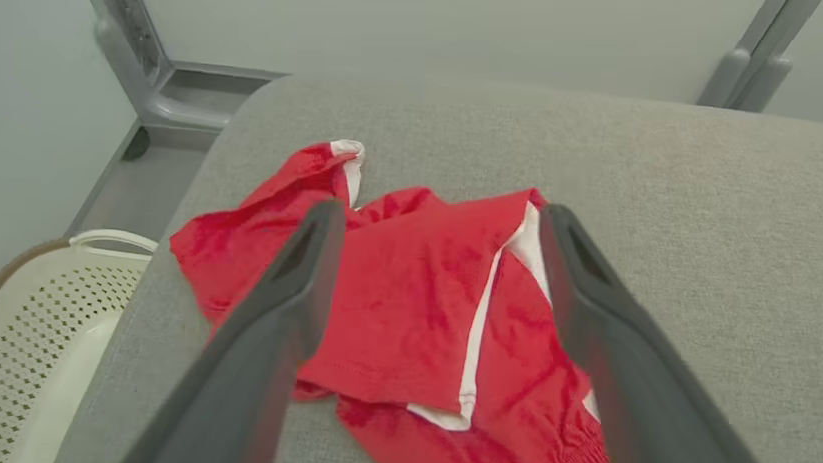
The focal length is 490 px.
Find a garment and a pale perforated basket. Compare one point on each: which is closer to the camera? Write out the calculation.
Garment: pixel (405, 297), depth ≈ 27.0 cm
Pale perforated basket: pixel (6, 378), depth ≈ 53.4 cm
Compare the depths: 27.0 < 53.4
Closer: garment
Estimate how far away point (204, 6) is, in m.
0.790
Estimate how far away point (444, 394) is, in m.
0.242
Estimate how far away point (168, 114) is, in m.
0.799
